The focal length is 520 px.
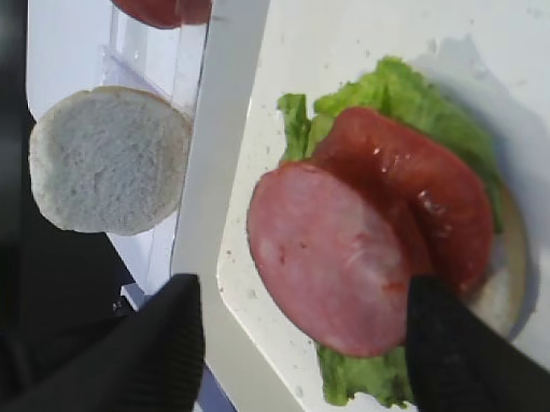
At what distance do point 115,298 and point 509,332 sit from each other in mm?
466

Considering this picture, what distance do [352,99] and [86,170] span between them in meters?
0.165

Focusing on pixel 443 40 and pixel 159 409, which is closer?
pixel 159 409

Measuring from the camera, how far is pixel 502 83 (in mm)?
148

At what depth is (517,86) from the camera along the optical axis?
144 millimetres

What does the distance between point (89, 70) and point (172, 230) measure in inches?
7.46

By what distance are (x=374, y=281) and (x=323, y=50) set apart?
0.107 meters

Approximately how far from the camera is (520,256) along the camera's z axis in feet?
0.474

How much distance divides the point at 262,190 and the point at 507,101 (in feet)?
0.256

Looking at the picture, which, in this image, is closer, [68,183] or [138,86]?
[68,183]

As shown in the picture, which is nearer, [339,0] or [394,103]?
[394,103]

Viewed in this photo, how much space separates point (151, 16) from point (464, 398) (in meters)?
0.228

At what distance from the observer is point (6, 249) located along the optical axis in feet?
2.674

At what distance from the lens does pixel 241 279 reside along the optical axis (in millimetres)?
284

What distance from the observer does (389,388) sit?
0.593 ft

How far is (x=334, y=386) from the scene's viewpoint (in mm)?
202

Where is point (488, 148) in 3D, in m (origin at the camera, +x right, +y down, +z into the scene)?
(0.059, -0.016, 0.142)

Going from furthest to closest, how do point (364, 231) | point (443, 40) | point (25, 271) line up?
point (25, 271) → point (443, 40) → point (364, 231)

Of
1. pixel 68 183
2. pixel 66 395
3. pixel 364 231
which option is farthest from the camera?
pixel 68 183

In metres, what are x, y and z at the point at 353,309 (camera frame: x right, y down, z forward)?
(0.022, 0.029, 0.151)

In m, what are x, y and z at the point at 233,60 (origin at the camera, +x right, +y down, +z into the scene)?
(-0.020, -0.068, 0.244)

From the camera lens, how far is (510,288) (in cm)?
14.5

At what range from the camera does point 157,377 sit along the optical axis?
0.092 meters
